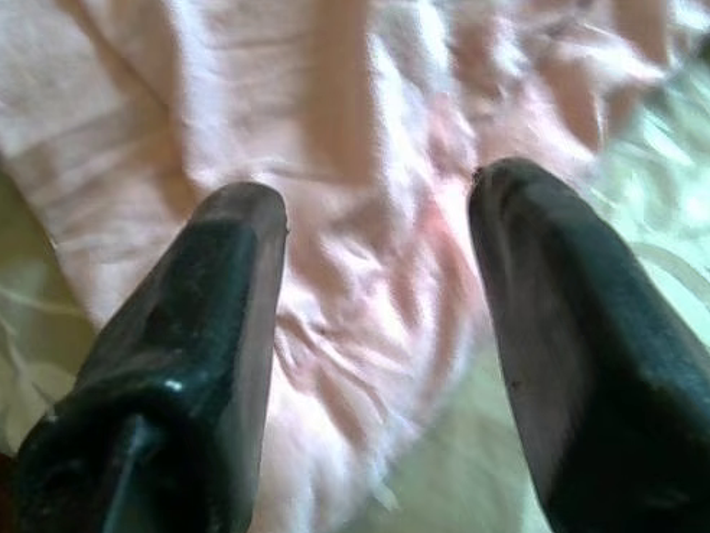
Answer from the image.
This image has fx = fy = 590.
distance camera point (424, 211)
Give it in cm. Somewhere near 19.4 cm.
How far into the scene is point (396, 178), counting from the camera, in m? Depth: 0.190 m.
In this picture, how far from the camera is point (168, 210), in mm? Somewhere near 186 mm.
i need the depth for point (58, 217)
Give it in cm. 19.0 cm.
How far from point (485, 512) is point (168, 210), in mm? 142 mm or so.
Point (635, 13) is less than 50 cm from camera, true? Yes.
